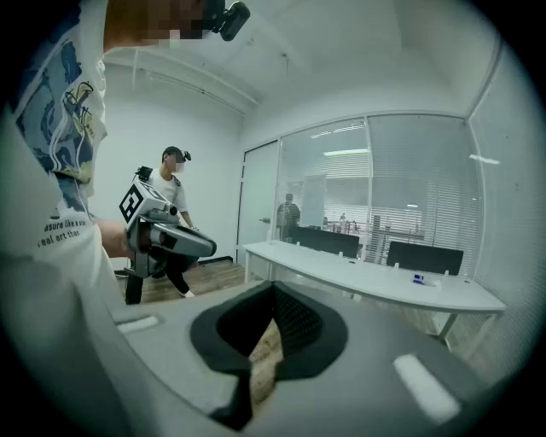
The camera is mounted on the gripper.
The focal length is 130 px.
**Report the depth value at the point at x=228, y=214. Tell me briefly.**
Somewhere near 265 cm.

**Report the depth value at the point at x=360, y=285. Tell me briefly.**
Somewhere near 68 cm.

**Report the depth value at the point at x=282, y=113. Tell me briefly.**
Somewhere near 193 cm.

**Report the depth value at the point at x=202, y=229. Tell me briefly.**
Somewhere near 227 cm.

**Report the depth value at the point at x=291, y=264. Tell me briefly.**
Somewhere near 101 cm.

